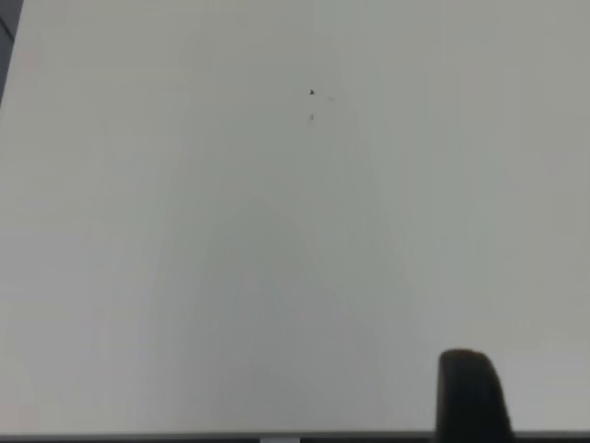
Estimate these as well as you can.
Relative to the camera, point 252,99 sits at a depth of 0.57 meters.
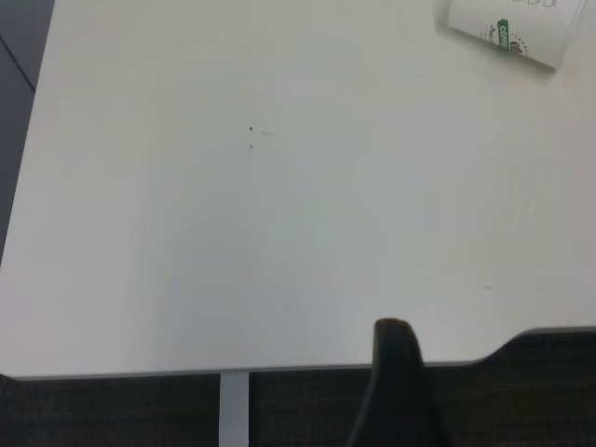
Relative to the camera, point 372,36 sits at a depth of 0.62 meters.
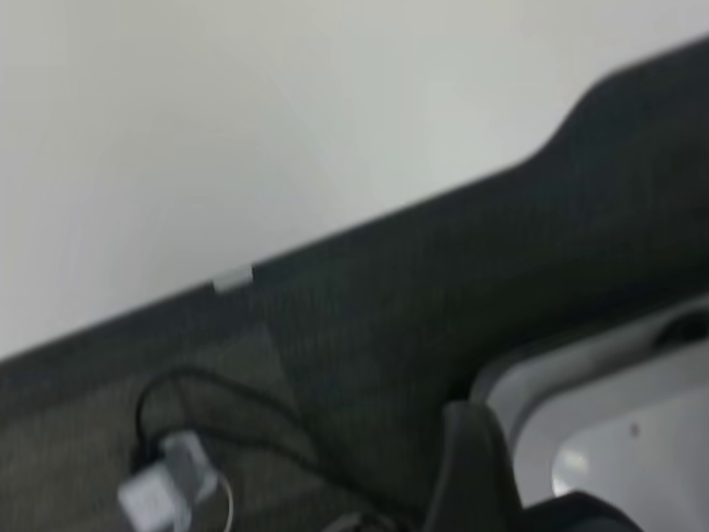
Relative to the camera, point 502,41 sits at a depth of 0.42 meters.
